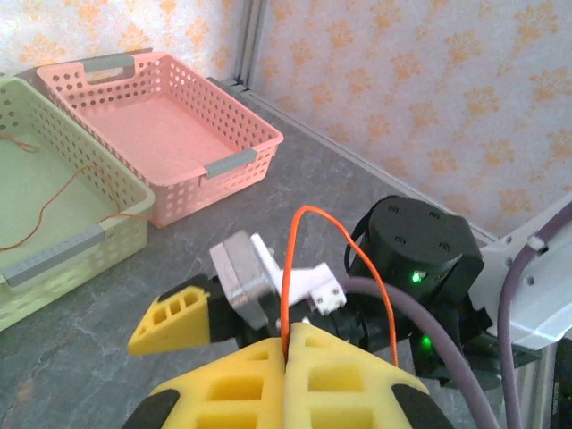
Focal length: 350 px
- Estimate how far pixel <114, 159> lies from pixel <444, 13> in the physical scene. Report lengths in cm. Just the number.
= 53
- Nearer to camera: pixel <84, 340>, or pixel <444, 13>?
= pixel <84, 340>
- So how far away from us is pixel <267, 121> in this picture? Report lengths in cm. Just the number.
= 68
- How far into the scene is pixel <507, 14>, counting from the camera? Report lengths in cm. Just the number.
= 50
